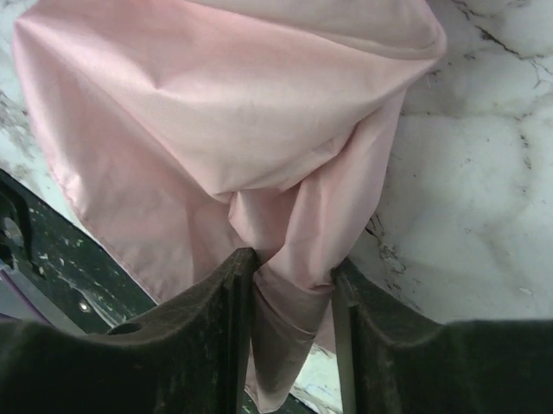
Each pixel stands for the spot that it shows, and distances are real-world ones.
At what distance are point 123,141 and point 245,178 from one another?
5.2 centimetres

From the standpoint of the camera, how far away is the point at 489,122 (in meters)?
0.10

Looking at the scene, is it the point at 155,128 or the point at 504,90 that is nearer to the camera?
the point at 504,90

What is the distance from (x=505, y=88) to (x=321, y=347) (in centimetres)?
13.3

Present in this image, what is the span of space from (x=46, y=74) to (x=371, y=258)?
0.427 ft

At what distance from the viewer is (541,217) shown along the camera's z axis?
100 mm

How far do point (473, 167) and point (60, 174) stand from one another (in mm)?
139

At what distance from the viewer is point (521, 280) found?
10.9 centimetres

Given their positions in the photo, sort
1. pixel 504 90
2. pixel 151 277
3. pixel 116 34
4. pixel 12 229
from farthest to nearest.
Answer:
pixel 12 229 > pixel 151 277 > pixel 116 34 > pixel 504 90

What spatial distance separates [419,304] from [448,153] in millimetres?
58

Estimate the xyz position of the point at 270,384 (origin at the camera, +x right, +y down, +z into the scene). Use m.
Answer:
(-0.002, 0.072, 0.152)

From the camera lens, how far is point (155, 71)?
0.11 m

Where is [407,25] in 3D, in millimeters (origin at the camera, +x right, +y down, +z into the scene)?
(33, -46, 91)

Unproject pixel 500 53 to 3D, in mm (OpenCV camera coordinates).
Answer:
(58, -40, 93)

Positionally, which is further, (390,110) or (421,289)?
(421,289)

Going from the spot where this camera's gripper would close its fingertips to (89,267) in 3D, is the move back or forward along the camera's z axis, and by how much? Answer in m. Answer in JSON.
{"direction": "forward", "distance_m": 0.163}

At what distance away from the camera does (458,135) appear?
10.6 cm

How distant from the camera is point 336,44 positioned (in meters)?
0.10

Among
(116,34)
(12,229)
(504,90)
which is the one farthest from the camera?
(12,229)

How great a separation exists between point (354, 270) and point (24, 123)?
0.28 m

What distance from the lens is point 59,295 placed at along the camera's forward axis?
1.221ft

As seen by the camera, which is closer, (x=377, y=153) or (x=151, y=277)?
(x=377, y=153)

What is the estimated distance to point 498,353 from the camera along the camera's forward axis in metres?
0.03

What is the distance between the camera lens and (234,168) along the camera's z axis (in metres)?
0.12

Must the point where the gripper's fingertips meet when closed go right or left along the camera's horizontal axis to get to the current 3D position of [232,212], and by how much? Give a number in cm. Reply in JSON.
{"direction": "left", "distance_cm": 2.3}

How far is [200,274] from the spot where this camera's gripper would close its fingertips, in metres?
0.04

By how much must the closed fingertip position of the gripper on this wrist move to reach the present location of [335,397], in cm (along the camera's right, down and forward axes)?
(2.3, 7.5, 3.5)
